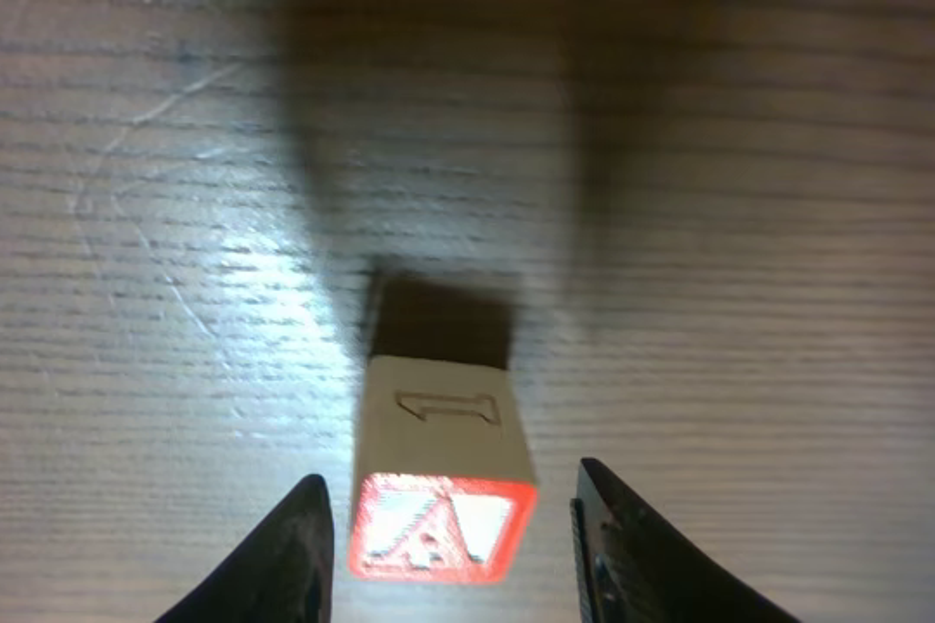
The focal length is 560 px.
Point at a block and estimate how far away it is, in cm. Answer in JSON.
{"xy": [445, 476], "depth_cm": 9.1}
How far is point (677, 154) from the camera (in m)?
0.094
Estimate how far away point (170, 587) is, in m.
0.152
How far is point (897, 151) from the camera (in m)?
0.096
